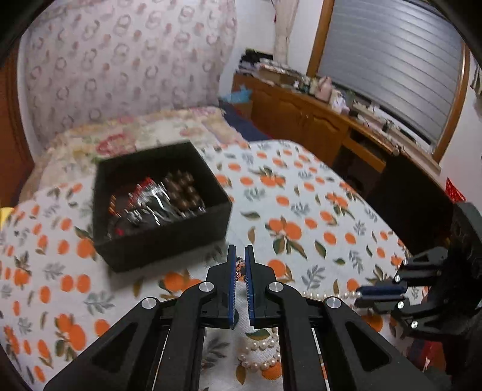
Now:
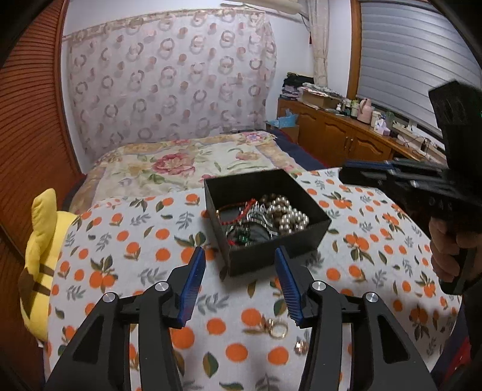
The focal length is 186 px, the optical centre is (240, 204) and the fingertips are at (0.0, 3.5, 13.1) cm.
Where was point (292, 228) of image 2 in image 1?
[194, 211]
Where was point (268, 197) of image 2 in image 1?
[173, 176]
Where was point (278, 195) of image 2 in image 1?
[184, 173]
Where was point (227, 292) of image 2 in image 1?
[113, 290]
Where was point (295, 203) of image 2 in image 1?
[200, 182]
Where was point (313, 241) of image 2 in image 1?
[217, 229]
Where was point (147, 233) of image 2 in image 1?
[54, 224]
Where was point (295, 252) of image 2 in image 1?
[193, 243]
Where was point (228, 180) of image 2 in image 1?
[124, 160]
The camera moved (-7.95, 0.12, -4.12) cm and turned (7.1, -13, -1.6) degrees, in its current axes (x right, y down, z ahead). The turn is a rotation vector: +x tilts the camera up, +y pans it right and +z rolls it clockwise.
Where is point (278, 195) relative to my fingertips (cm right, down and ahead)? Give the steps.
In image 1: (184, 173)
Lens distortion: small
With the camera's turn undone = (184, 173) rotated by (-7.1, 13, 1.6) degrees = (229, 196)
Parallax in x = 229 − 278 = -49 px
Pixels from centre = 229 − 240 = -11 px
Depth = (focal length × move right − pixels from centre × move ahead) / parallax = (186 × (-7.95) − (-11) × (-4.12)) / (-49) = (-1478.7 − 45.32) / (-49) = -1524.02 / (-49) = 31.1 cm
Right of the camera = (x − centre x) × depth / focal length = (278 − 240) × 31.1 / 186 = 6.4 cm
Down from the camera = (y − centre y) × depth / focal length = (195 − 204) × 31.1 / 186 = -1.5 cm
From the fingertips = (right, down, depth) − fingertips = (6.4, -1.5, 31.1) − (0.0, 3.5, 13.1) = (6.4, -5.0, 18.0) cm
Would the fingertips close on that exact spot? no
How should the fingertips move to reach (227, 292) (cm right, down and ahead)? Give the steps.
In image 1: (113, 290)
Lens distortion: too large to triangulate
Depth by eye ≈ 18.9 cm
Right of the camera ≈ -1.5 cm
Down from the camera ≈ 9.7 cm
From the fingertips = (right, down, depth) − fingertips = (-1.5, 9.7, 18.9) − (0.0, 3.5, 13.1) = (-1.5, 6.2, 5.8) cm
Would the fingertips close on that exact spot? no
